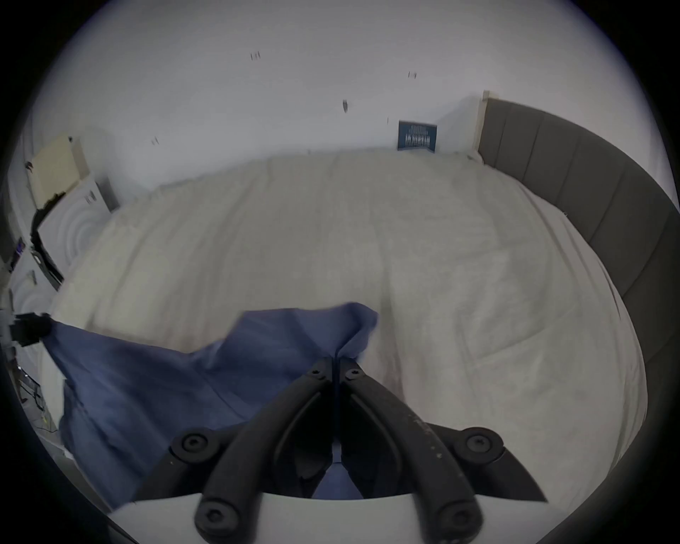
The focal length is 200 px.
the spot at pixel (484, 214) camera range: 31.9cm
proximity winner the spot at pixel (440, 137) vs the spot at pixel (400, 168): The spot at pixel (400, 168)
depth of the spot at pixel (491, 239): 27.0cm
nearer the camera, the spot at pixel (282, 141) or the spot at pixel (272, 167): The spot at pixel (272, 167)
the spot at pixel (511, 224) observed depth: 29.4cm
